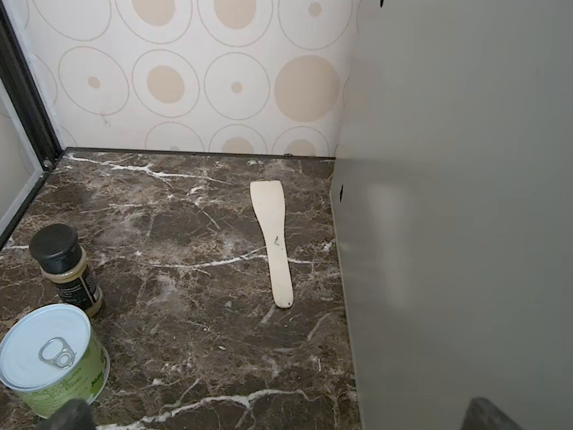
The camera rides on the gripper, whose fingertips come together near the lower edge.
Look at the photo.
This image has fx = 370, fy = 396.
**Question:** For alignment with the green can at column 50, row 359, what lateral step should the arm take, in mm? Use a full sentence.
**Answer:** Relative to the jaws, the side-to-side position of the green can at column 50, row 359 is 188mm to the left.

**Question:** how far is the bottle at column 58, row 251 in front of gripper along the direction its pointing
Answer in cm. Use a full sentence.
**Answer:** Moving straight along its axis, the tool tip reaches the level of the bottle at column 58, row 251 after 22.7cm.

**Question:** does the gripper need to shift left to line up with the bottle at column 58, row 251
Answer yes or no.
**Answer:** yes

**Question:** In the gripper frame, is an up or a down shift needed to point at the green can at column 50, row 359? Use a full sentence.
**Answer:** To aim directly at the green can at column 50, row 359, the end effector must shift, in its own frame, down.

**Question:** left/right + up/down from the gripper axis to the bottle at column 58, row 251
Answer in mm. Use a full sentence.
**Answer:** To center the bottle at column 58, row 251 on the tool axis, the gripper moves 194mm to the left and 93mm down.

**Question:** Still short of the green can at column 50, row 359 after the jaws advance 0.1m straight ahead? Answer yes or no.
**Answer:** yes

